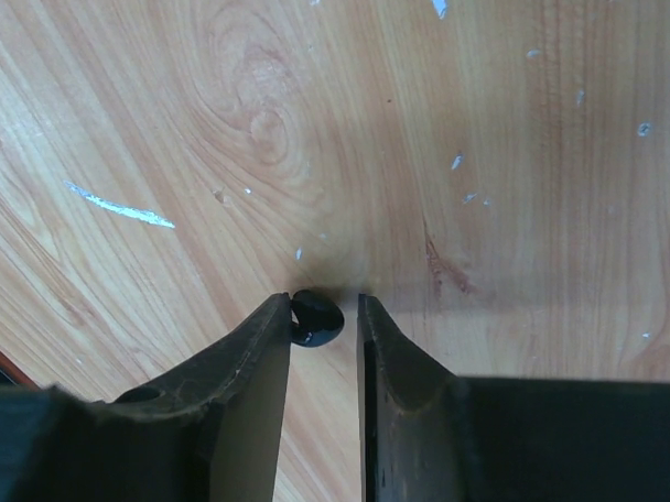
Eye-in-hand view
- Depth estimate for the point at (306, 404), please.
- Looks like 199 mm.
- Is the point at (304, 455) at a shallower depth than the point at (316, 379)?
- No
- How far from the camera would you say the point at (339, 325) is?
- That's 154 mm.
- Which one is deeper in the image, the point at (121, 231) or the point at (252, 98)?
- The point at (121, 231).
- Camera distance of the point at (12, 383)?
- Its depth is about 246 mm.
